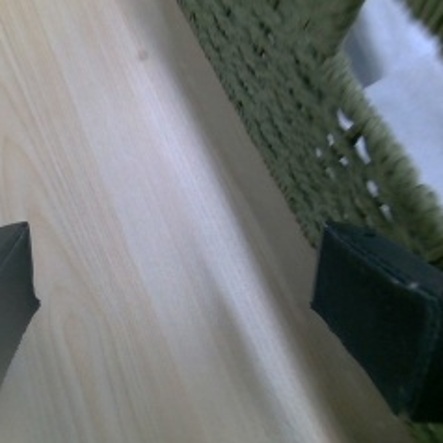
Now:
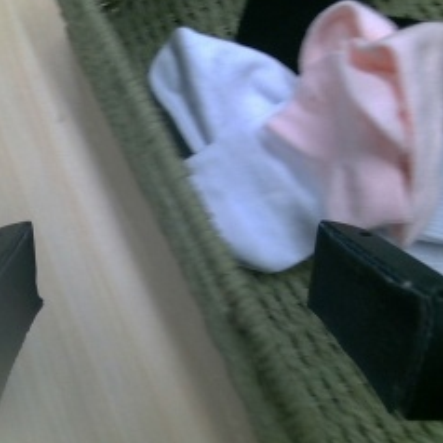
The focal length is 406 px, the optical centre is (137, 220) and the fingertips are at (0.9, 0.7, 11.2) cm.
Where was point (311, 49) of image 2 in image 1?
out of view
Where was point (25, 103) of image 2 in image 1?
[94, 35]
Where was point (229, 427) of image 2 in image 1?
out of view
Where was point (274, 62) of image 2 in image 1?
out of view
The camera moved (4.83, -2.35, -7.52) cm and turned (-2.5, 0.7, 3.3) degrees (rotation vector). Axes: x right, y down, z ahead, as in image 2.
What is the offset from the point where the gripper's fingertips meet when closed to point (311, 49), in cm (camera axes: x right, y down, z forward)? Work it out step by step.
Same point in image 1: out of view, so can't triangulate
Estimated depth ≈ 20.9 cm
Right of the camera ≈ 9.1 cm
Down from the camera ≈ -8.9 cm
From the fingertips = (right, down, depth) - fingertips = (9.1, -8.9, 20.9) - (0.9, 0.7, 11.2) = (8.2, -9.6, 9.7) cm
Would the fingertips close on that exact spot? no
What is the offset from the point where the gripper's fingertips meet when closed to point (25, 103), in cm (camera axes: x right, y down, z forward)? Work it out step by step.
Same point in image 1: (94, 35)
Lens distortion: small
Without the rotation = (94, 35) rotated by (2.5, -0.7, -3.3) degrees = (77, 16)
Disparity in y = 16 - 103 = -87 px
Pixels from centre = 16 - 220 = -204 px
Depth = (focal length × move down - pixels from centre × move ahead) / disparity = (406 × (-2.35) - (-204) × (-7.52)) / (-87) = (-954.1 - 1534.08) / (-87) = -2488.18 / (-87) = 28.6 cm
Right of the camera = (x - centre x) × depth / focal length = (25 - 137) × 28.6 / 406 = -7.9 cm
Down from the camera = (y - centre y) × depth / focal length = (103 - 220) × 28.6 / 406 = -8.2 cm
From the fingertips = (right, down, depth) - fingertips = (-7.9, -8.2, 28.6) - (0.9, 0.7, 11.2) = (-8.8, -8.9, 17.4) cm
Would the fingertips close on that exact spot? no
